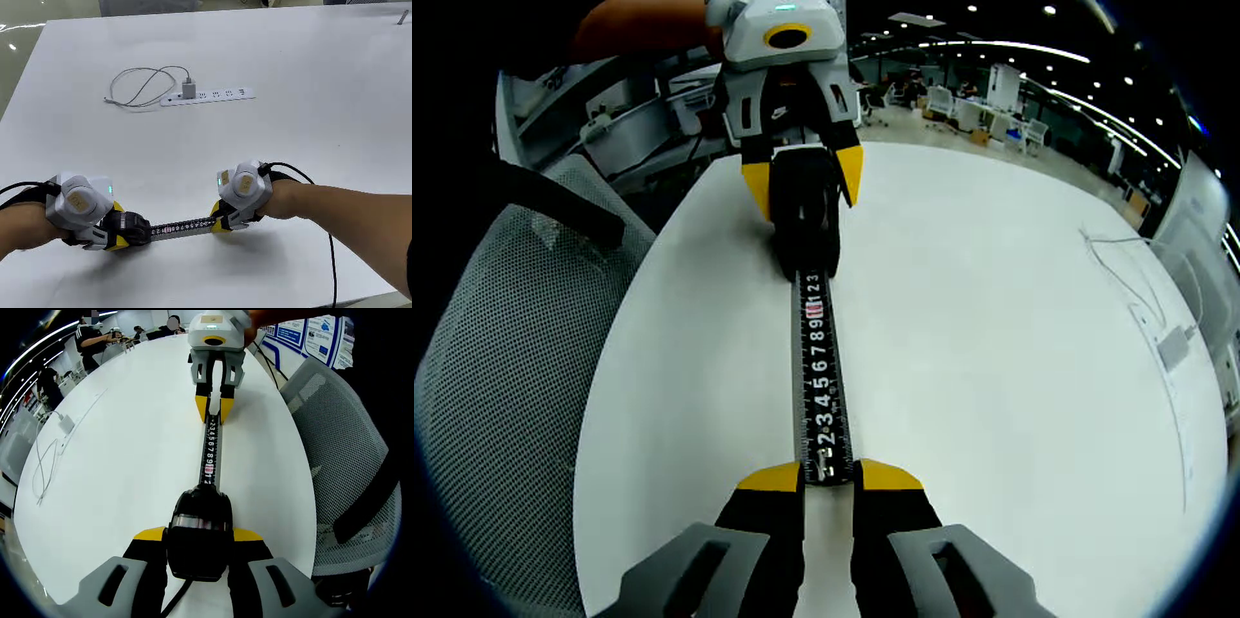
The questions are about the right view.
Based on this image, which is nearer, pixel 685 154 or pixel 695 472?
pixel 695 472

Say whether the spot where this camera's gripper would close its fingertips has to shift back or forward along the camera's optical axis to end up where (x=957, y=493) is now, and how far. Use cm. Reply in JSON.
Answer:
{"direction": "back", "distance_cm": 2.0}

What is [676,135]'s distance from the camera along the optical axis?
92.3 centimetres

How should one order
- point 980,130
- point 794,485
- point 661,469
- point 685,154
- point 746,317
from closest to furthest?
point 794,485 → point 661,469 → point 746,317 → point 685,154 → point 980,130

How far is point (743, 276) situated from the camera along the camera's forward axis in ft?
0.626

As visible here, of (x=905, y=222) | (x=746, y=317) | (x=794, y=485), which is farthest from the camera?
(x=905, y=222)

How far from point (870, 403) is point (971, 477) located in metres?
0.068

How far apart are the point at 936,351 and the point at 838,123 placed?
17.7 cm

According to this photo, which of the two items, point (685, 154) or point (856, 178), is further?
point (685, 154)

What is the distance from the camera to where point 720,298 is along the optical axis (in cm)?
17.9

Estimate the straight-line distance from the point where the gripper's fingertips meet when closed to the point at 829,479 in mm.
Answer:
18

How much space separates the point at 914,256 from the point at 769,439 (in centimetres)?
16.3

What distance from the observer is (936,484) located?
0.109 meters

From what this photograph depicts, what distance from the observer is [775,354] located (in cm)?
15.3

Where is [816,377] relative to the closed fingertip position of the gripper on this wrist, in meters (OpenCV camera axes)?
(-0.011, -0.035, 0.017)

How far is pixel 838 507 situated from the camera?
10.6cm

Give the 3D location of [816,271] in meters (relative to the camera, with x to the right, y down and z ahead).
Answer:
(-0.010, -0.040, 0.190)

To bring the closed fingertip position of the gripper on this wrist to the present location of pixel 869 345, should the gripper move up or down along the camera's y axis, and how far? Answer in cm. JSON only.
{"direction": "up", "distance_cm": 5.1}

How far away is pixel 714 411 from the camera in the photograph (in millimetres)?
134

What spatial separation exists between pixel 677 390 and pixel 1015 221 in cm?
35.3

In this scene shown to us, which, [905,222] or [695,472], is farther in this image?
[905,222]

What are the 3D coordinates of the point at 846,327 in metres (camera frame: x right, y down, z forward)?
(0.009, 0.000, 0.163)

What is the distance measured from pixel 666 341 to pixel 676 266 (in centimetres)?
7.7

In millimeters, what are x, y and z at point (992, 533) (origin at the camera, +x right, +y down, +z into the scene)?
(80, 104, 89)

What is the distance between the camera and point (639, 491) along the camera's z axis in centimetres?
10.4

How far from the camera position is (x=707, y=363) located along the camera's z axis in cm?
15.1

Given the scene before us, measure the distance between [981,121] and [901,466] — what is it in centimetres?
469.7
